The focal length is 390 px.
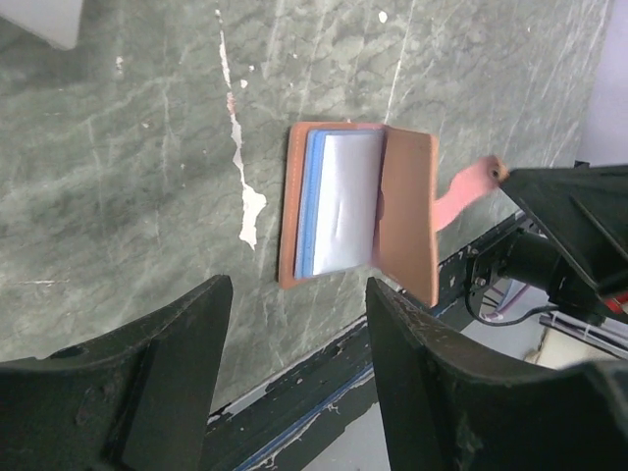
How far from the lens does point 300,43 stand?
20.8 centimetres

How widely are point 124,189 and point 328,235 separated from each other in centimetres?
12.5

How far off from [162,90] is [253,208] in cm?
7.8

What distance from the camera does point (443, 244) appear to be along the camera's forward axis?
0.387 metres

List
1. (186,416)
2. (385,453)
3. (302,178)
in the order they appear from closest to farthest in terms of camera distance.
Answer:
(186,416), (302,178), (385,453)

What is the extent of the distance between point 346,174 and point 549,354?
2.679 feet

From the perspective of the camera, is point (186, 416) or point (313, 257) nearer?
point (186, 416)

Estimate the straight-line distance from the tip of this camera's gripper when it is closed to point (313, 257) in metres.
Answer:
0.101

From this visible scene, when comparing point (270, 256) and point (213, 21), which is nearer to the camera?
point (213, 21)

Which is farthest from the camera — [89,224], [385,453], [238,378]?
[385,453]

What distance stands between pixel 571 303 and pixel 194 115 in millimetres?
430

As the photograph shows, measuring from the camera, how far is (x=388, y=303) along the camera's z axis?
0.373 ft

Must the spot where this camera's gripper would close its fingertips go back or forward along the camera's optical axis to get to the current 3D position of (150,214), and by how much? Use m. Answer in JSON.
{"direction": "forward", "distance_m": 0.033}

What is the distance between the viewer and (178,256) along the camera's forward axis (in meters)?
0.198

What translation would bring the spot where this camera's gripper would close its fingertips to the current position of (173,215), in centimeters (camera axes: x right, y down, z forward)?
(-7.0, -3.0, 4.0)

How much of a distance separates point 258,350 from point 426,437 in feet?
0.659

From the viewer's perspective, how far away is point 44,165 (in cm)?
14.8

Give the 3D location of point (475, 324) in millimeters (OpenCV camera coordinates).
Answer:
(218, 116, 513)

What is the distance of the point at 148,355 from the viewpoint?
0.076 metres

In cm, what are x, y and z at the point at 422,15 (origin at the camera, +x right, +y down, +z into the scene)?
(7.6, -15.5, 26.5)

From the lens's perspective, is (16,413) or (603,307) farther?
(603,307)

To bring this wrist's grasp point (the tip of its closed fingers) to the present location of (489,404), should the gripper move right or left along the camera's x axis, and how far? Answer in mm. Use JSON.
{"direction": "right", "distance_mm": 20}

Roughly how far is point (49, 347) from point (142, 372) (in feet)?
0.429

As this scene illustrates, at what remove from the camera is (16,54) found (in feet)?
0.438

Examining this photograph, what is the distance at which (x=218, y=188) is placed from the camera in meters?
0.202

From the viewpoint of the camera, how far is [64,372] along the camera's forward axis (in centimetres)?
5.3

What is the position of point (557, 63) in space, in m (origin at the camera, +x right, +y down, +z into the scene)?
(0.286, -0.204, 0.444)
